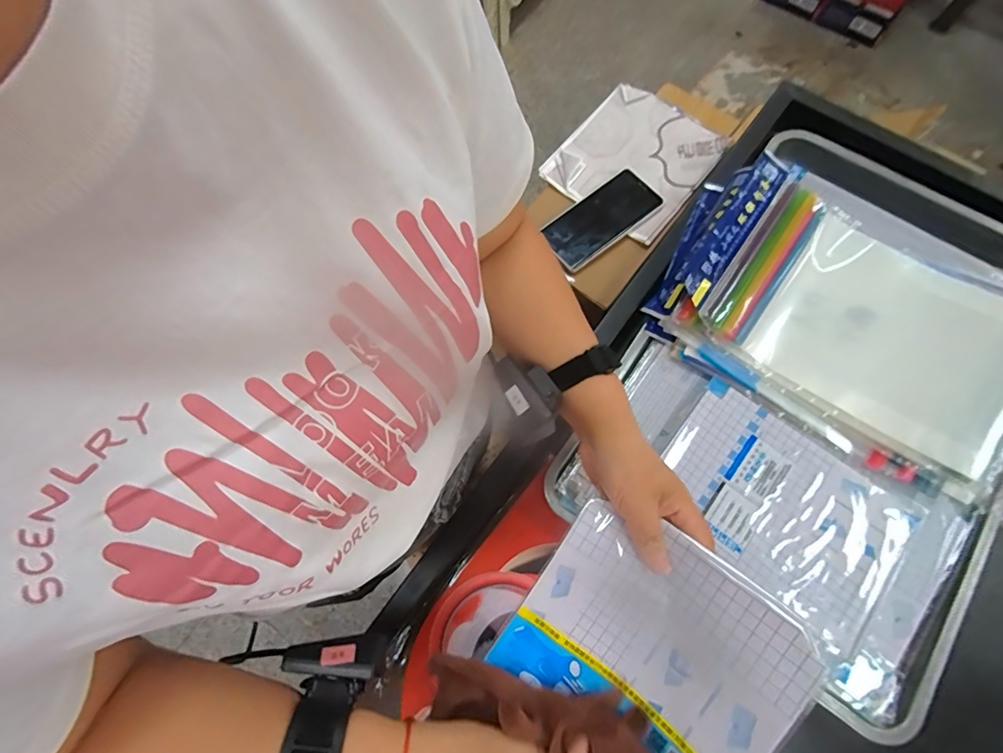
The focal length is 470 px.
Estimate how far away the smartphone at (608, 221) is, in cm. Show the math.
Edge pixels: (555, 253), (645, 184)
Physical size across the view ~ 14.7 cm
Size in the image = sqrt((645 - 555)**2 + (253 - 184)**2) = 113 px
Depth = focal length * physical size / size in the image = 470 * 14.7 / 113 = 61.1 cm
